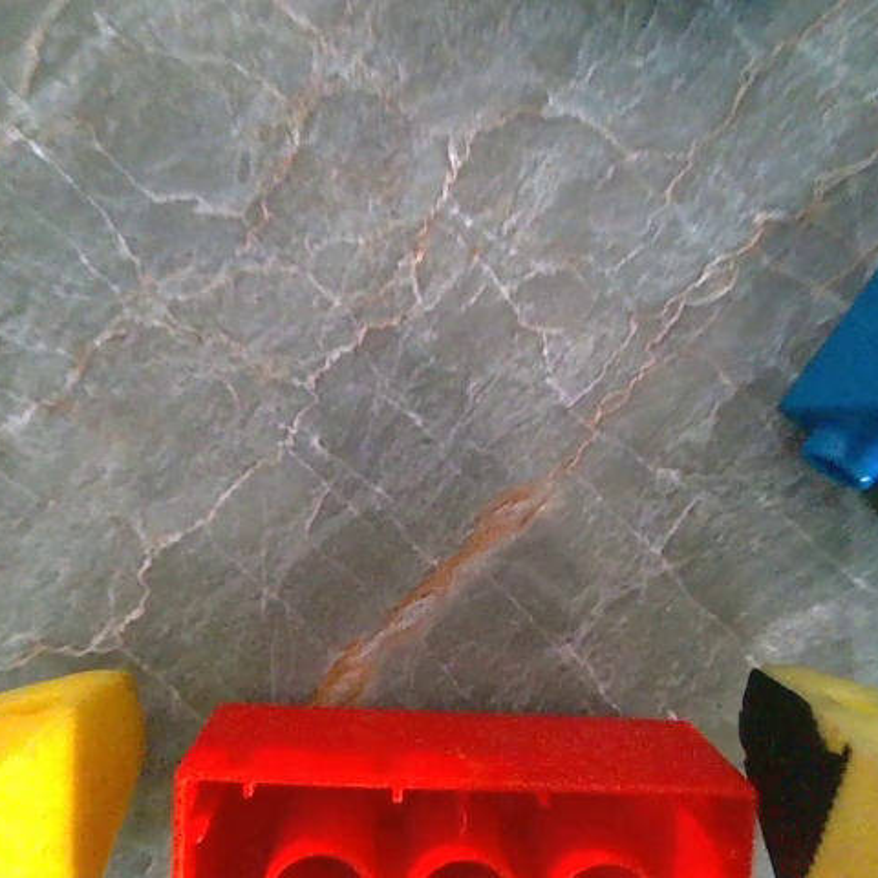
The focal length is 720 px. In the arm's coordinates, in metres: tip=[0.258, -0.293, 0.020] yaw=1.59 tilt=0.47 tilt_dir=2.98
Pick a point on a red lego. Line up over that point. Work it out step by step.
Red lego: at (463, 802)
Going straight down, the gripper lands at: (430, 706)
Offset right in the image: about 0.004 m
Offset up in the image: about -0.008 m
Image right, in the arm's axes = (cos(yaw), sin(yaw)) = (cos(1.59), sin(1.59)) = (-0.019, 1.000)
Image up, in the arm's axes = (-sin(yaw), cos(yaw)) = (-1.000, -0.019)
Move = offset right * image right + offset up * image up = 0.004 * (-0.019, 1.000) + (-0.008) * (-1.000, -0.019) = (0.008, 0.004) m
New position = tip + move = (0.258, -0.293) + (0.008, 0.004) = (0.266, -0.289) m
Length of the move = sqrt(0.008^2 + 0.004^2) = 0.009 m
Lined up already (within 0.02 m)? 0.009 < 0.02, so yes
